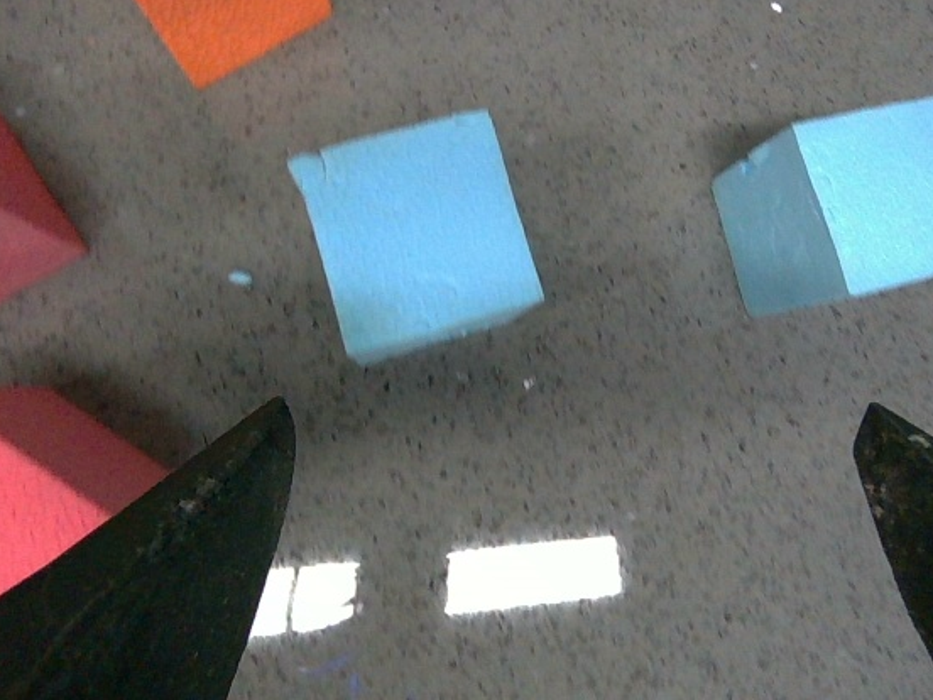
Only counting the approach direction, the smooth block at (420, 235) is forward of the fingertip plane by 93 mm.
To line the gripper up with the smooth block at (420, 235), it needs to move 34 mm left.
